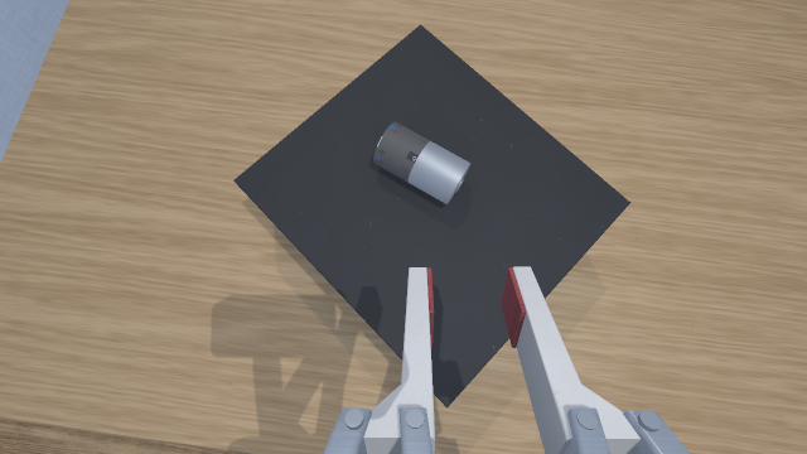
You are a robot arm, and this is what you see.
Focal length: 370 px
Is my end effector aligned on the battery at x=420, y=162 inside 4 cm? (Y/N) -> Y
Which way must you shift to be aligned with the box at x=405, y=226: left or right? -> My answer: left.
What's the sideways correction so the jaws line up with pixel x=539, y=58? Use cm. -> That's 12.1 cm to the right.
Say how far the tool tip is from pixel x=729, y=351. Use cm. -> My estimate: 34.9 cm.
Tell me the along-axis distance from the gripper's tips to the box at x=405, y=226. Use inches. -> Around 4.4 in forward.
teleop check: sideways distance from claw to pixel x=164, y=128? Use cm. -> Just about 27.8 cm to the left.
